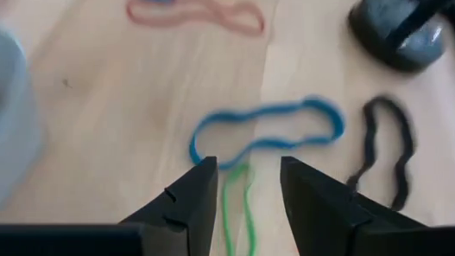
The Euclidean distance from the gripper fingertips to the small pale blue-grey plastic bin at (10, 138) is 12 cm.
